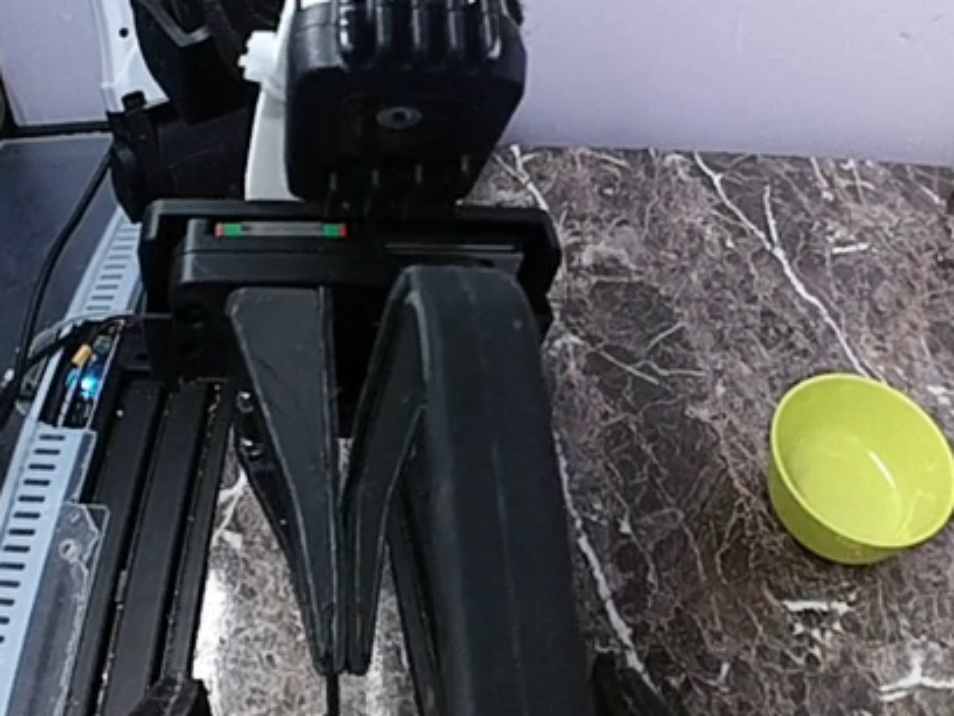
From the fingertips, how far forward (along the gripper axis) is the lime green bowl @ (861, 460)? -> 26.5 cm
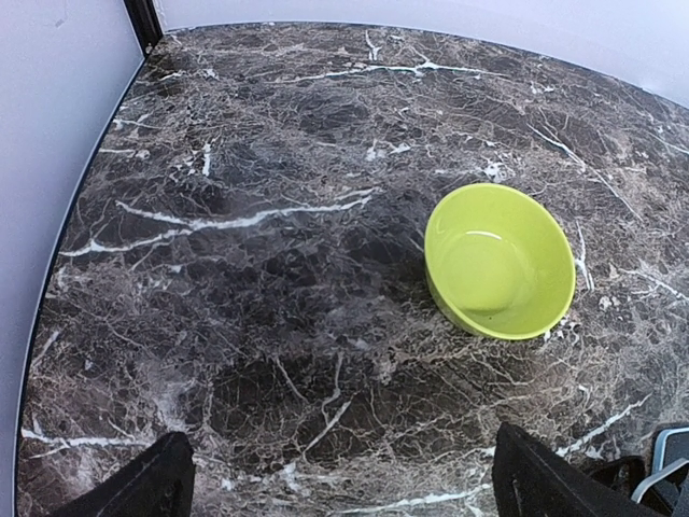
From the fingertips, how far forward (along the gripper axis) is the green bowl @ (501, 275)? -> 17.2 cm
